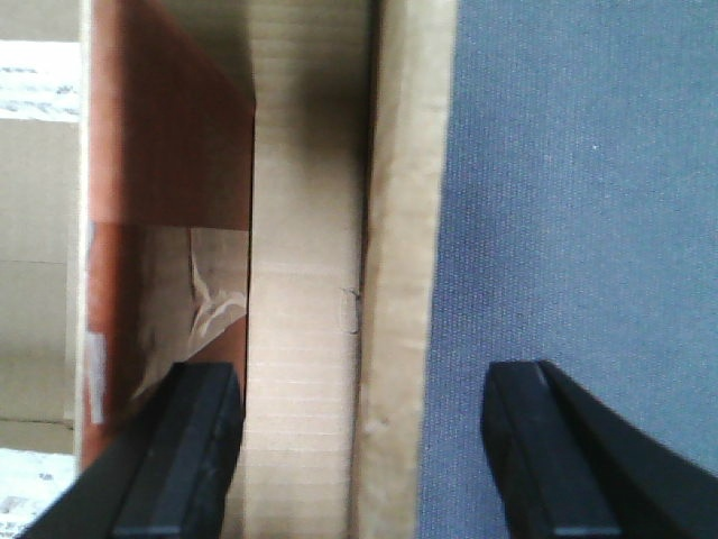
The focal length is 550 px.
* **distance camera to the point at (122,231):** 3.7 inches
* **straight-line distance the point at (677,474) to the point at (603,121):** 8.8 inches
* **farther object (the point at (513,517) | the point at (603,121)):** the point at (603,121)
* **depth to the point at (108,164):** 3.6 inches
* **distance camera to the point at (209,66):** 5.6 inches
* **the point at (249,464) vs the point at (677,474) farther:** the point at (249,464)
